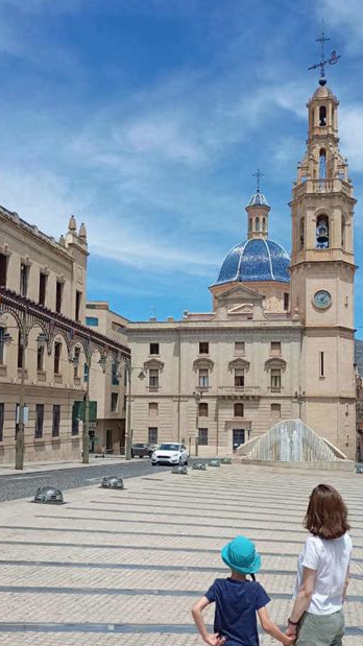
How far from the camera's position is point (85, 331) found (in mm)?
33225

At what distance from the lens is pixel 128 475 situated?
23539mm

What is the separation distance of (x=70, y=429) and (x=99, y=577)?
3055cm

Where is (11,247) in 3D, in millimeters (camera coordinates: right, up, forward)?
(-8901, 3909, 31242)

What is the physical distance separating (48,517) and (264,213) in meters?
62.8

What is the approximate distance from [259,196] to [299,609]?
71686 millimetres

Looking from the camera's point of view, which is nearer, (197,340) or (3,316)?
(3,316)

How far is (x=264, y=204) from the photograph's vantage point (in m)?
71.4

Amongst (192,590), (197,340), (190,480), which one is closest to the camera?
(192,590)

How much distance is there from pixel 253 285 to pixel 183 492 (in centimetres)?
4684

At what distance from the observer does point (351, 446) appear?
4910cm

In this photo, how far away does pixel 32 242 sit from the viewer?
33.5 meters

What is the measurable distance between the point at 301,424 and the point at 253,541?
20.1m

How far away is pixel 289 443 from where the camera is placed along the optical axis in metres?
29.3

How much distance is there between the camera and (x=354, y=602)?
665 centimetres

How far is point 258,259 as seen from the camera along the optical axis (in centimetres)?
6519

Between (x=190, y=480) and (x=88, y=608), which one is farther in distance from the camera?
(x=190, y=480)

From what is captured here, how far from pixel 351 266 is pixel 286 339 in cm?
870

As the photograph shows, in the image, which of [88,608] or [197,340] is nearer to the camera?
[88,608]

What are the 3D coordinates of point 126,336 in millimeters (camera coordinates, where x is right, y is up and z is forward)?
(-5629, -1442, 60068)

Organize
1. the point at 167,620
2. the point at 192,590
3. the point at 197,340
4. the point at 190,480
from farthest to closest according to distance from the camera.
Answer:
the point at 197,340
the point at 190,480
the point at 192,590
the point at 167,620

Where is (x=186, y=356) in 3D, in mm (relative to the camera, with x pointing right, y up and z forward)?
(441, -3097, 53252)

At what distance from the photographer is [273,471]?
28.0 metres
